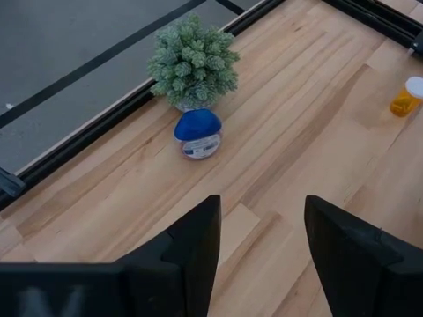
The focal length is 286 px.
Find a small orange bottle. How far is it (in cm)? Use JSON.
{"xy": [410, 95], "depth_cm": 50.9}
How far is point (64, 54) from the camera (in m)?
1.70
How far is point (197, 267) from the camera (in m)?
0.07
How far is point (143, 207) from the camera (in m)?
0.44
